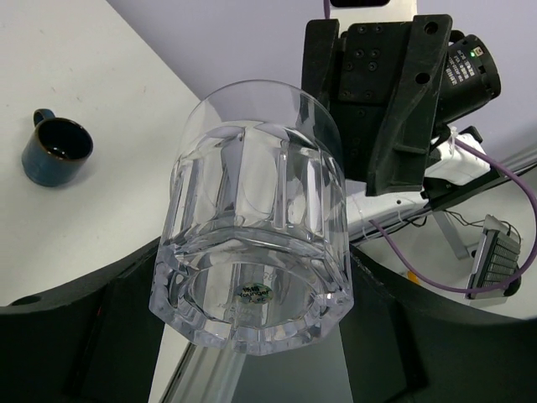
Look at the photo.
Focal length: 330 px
The navy mug seen at (59, 168) — real length (centimeters)? No need to be exact. Digits only.
9

Tell me the distance from the camera to the navy mug seen at (59, 168). (in centimeters) No need to be exact. Digits only.
40

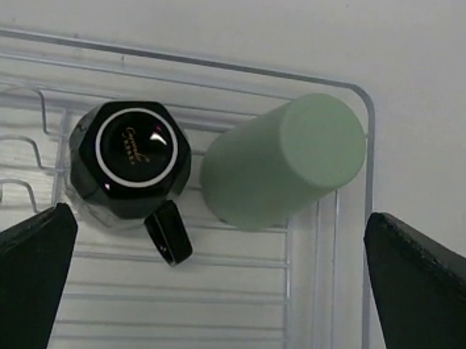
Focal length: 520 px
Tell me the distance from the camera to the black mug seen at (130, 150). (in centimeters) No need to be exact. Digits only.
29

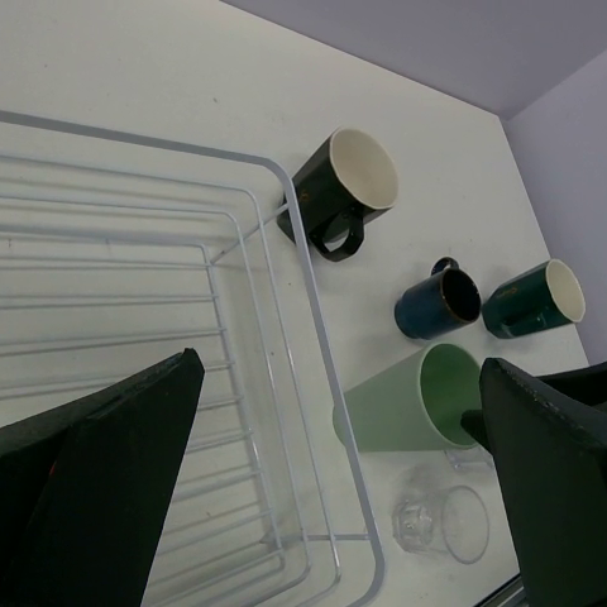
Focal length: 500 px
Tell me the distance from the camera to the navy mug seen at (443, 304). (in centimeters) No need to be exact. Digits only.
50

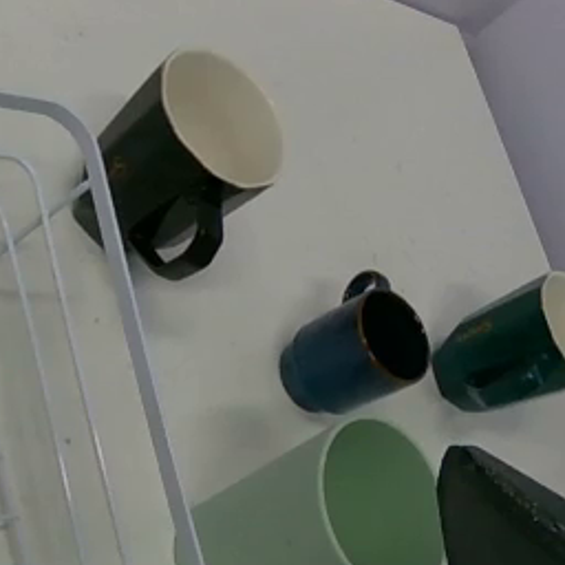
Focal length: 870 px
Tell me the distance from the camera to the dark green mug seen at (530, 345). (in centimeters) No need to be exact. Digits only.
60

